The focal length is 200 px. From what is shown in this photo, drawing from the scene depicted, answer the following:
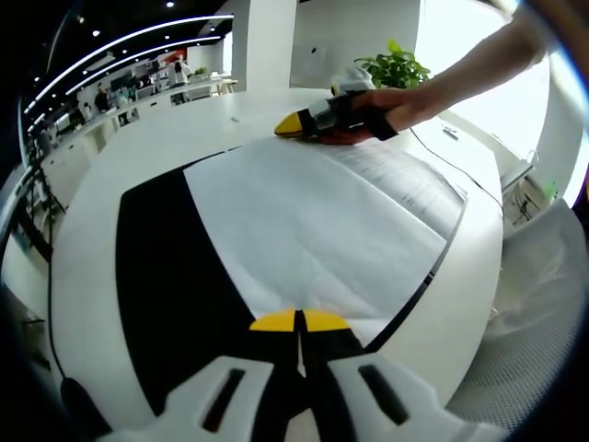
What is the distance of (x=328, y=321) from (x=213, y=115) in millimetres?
578

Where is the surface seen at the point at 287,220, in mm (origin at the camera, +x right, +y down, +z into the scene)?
(-10, 0, 181)

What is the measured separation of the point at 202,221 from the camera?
176 millimetres

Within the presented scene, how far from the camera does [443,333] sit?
0.105 meters

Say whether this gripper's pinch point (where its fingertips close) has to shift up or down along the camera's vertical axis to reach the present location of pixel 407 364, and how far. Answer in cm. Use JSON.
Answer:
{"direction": "down", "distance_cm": 4.3}

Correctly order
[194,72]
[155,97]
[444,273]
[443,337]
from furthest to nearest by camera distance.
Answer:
[194,72] > [155,97] > [444,273] > [443,337]

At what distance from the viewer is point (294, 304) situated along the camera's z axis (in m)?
0.126

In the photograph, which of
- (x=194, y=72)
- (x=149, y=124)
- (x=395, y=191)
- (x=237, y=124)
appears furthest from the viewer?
(x=194, y=72)

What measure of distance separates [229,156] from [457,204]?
1.156 feet

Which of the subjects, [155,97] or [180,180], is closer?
[180,180]

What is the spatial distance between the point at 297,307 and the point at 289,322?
1.36 inches

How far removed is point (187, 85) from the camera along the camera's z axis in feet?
6.797

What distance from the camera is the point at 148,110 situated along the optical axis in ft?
4.430

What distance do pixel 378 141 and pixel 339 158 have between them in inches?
6.60

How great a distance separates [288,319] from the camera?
0.310ft

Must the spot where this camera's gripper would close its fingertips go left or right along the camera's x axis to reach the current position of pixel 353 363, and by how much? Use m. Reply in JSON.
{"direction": "right", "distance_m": 0.017}

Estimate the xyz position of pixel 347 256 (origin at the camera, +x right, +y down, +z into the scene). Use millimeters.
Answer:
(41, 29, 155)

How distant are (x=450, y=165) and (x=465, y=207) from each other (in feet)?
0.650

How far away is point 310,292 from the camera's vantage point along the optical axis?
0.435 feet

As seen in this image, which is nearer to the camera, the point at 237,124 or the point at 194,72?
the point at 237,124

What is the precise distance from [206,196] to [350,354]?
0.204m

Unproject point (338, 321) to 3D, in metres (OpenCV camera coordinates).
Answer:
(0.021, 0.053, 0.091)

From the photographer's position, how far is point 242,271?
14.2 centimetres

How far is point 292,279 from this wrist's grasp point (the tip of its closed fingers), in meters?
0.029

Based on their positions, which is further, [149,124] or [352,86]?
[149,124]

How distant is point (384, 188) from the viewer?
8.66 inches

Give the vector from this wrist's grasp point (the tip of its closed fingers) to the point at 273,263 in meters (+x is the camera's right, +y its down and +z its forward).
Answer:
(-0.022, -0.025, 0.033)
